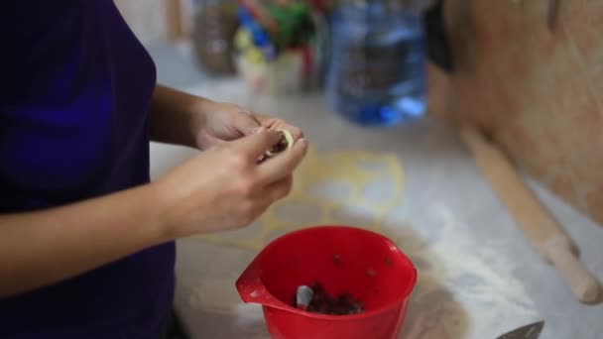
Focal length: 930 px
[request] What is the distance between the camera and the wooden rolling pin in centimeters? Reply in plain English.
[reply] 142.4 cm, roughly.
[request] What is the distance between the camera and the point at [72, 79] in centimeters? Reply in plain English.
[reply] 103.4 cm, roughly.
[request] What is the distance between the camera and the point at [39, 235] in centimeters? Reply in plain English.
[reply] 97.6 cm, roughly.
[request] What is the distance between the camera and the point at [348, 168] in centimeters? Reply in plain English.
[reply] 162.3 cm, roughly.
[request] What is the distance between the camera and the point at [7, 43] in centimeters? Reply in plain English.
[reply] 99.4 cm, roughly.
